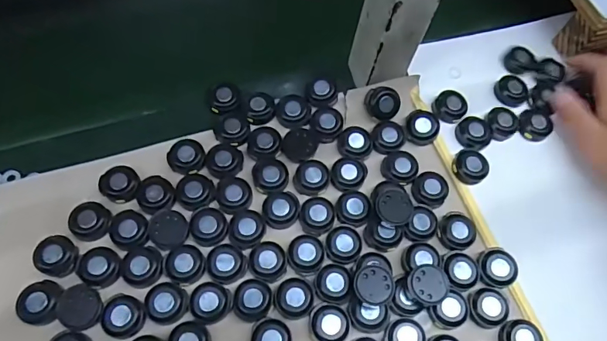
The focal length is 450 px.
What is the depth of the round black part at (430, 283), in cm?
33.9
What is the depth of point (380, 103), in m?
0.397
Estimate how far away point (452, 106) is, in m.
0.405
